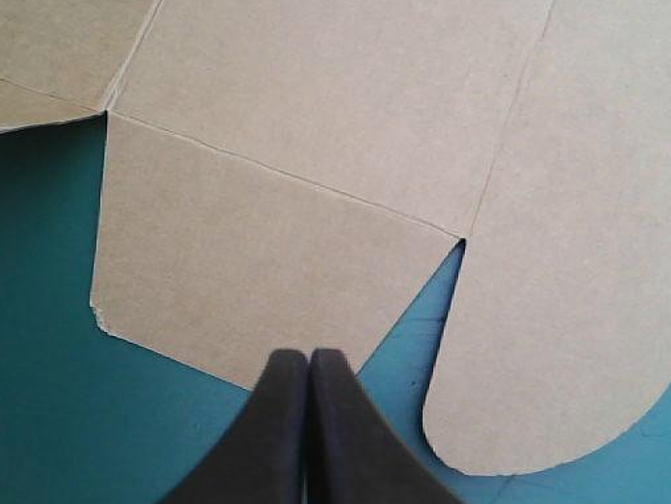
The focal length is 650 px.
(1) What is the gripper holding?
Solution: Nothing visible between its fingers
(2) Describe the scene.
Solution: A sheet of unfolded brown cardboard lies on a blue-green surface, with creases separating its panels and flaps. One flap on the right has a rounded end. Dark gripper fingers reach in from the bottom of the view.
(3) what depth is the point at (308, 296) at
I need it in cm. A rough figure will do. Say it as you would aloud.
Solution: thirty centimetres
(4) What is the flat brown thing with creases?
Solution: It is a piece of unfolded cardboard with fold lines and flaps.
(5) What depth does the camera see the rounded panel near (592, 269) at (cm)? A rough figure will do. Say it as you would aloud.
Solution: thirty centimetres
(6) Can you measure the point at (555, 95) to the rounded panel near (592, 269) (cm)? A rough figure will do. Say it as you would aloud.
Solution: eight centimetres
